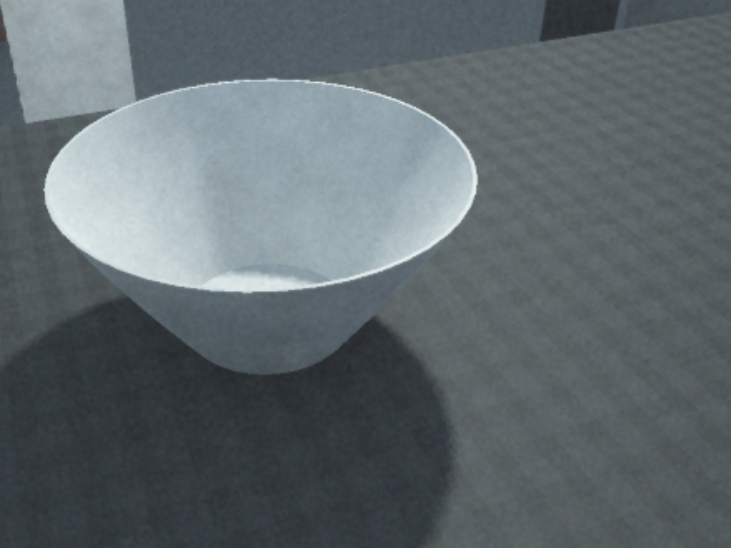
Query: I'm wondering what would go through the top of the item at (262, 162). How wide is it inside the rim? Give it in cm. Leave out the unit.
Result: 16.7
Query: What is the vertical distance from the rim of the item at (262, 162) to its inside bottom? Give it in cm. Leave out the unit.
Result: 7.7
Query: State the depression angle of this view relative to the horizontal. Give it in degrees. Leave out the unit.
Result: 36
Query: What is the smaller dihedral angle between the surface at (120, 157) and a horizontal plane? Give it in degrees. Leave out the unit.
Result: 61
